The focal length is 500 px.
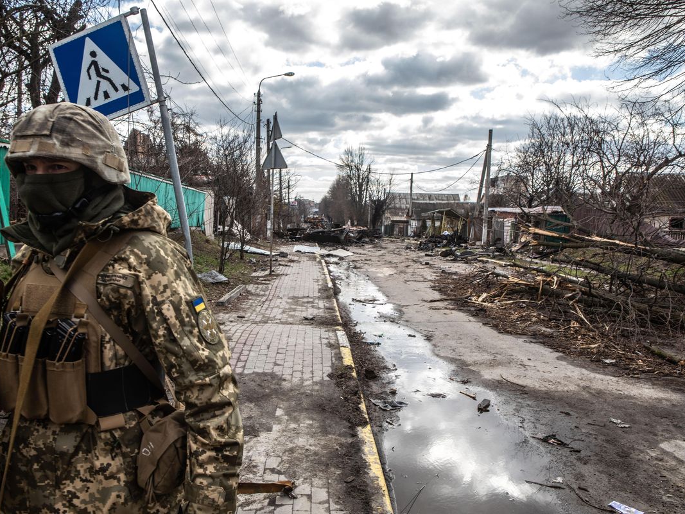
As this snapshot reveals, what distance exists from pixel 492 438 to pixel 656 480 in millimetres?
1155

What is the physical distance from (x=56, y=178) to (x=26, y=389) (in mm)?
619

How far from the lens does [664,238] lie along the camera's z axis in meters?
8.86

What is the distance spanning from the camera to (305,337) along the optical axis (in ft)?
22.8

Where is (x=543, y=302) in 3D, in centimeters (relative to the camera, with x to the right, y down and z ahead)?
(384, 88, 959)

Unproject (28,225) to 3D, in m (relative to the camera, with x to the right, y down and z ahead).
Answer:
(-1.01, -0.10, 1.57)

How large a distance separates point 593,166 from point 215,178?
965 centimetres

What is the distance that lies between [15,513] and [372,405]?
369cm

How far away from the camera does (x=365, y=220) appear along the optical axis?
69049mm

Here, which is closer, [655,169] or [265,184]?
[655,169]

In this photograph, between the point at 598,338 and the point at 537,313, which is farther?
the point at 537,313

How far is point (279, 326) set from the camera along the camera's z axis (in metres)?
7.59

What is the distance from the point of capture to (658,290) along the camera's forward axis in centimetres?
820

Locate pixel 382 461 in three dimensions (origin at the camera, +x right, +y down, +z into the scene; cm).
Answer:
(30, 154, 373)

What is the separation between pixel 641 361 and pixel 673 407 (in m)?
1.53

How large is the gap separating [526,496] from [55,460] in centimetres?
299

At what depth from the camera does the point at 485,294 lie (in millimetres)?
10845

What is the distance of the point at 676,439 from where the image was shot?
429 centimetres

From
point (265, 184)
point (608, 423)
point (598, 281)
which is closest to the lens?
point (608, 423)

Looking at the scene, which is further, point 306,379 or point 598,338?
point 598,338

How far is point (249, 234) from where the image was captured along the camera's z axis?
49.6 ft

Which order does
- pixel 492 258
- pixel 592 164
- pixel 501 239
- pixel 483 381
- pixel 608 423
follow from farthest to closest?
1. pixel 501 239
2. pixel 492 258
3. pixel 592 164
4. pixel 483 381
5. pixel 608 423

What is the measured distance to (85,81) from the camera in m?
3.01
